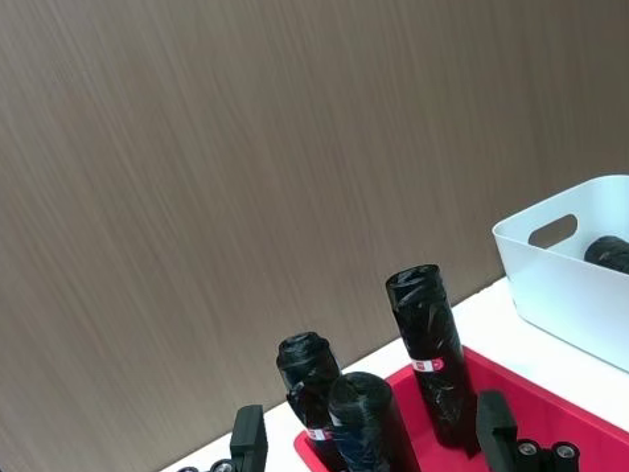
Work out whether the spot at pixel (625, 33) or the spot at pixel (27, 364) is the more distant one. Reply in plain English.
The spot at pixel (625, 33) is the farther one.
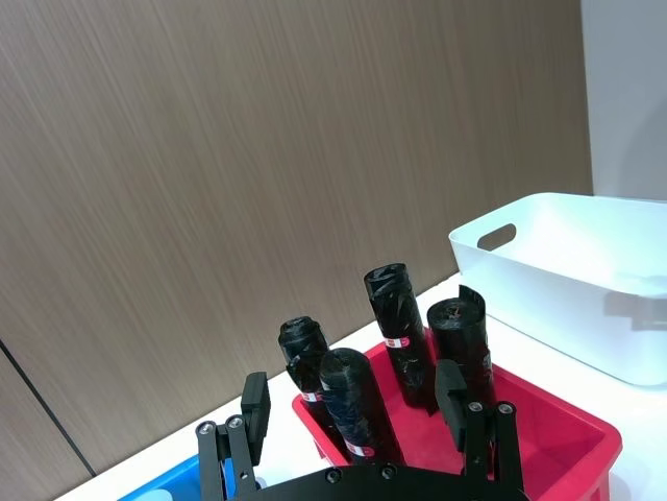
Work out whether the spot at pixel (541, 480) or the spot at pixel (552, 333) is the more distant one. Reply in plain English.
The spot at pixel (552, 333) is the farther one.
